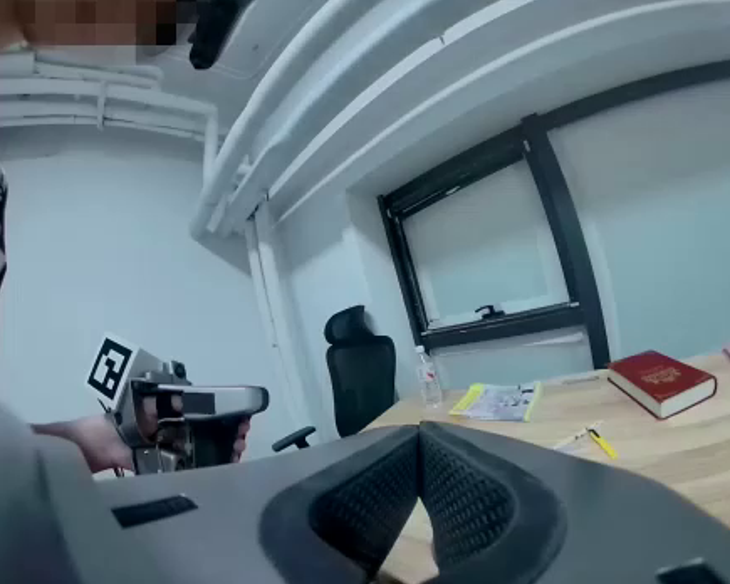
<question>Is the distance from the camera to the spot at (621, 376) greater than the distance to the yellow pen at (599, 442)?</question>
<answer>yep</answer>
<question>Which of these is closer to the viewer: the yellow booklet at (495, 400) or the spot at (418, 338)?</question>
<answer>yellow booklet at (495, 400)</answer>
<question>What distance is there between the yellow pen at (599, 442) and the spot at (225, 279)? [m] Leave out the unit.</question>
<answer>2.05</answer>
<question>Estimate depth: the spot at (225, 279). [m] Leave out the unit.</question>
<answer>1.73</answer>
<question>Using depth, how far is the yellow booklet at (495, 400) from the spot at (418, 338)? [m] Leave out the unit.</question>
<answer>0.74</answer>
<question>Of the spot at (591, 138) and the spot at (321, 346), which is a longer way from the camera?</question>
<answer>spot at (321, 346)</answer>
<question>Say whether the spot at (326, 361) is located less than 0.8 meters from the camera that shot this.</question>
<answer>nope</answer>
<question>Give the depth of the spot at (265, 249) relative to the camera. [m] Leave out the unit.</question>
<answer>1.61</answer>
